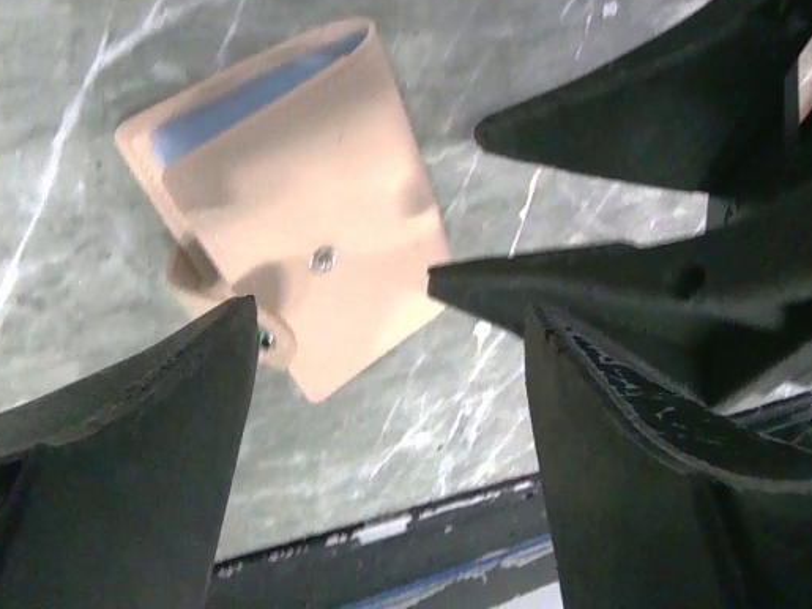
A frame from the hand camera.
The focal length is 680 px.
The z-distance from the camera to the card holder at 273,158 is 19.7cm.
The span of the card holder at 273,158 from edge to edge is 8.8cm.
